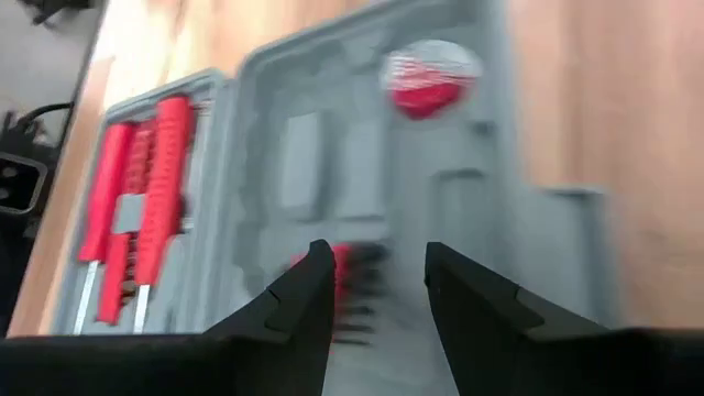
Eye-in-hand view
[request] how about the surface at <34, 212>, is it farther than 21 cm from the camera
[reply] yes
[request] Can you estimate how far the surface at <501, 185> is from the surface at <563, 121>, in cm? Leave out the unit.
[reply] 3
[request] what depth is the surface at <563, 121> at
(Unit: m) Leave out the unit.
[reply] 0.12
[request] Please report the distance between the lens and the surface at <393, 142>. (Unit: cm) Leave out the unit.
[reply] 14
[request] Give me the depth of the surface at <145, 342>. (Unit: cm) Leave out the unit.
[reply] 4
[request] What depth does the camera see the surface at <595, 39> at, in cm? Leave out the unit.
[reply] 12
